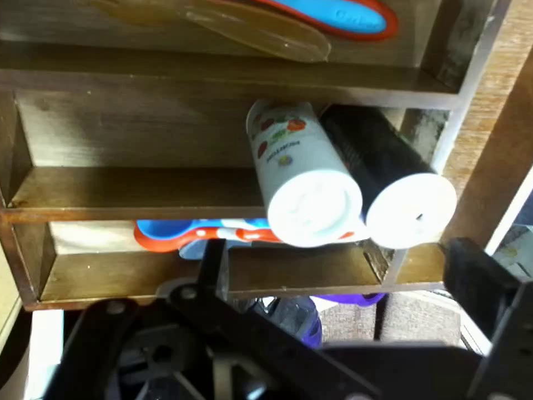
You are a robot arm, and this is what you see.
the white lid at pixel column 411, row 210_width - 0.041 meters
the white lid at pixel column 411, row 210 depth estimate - 0.185 meters
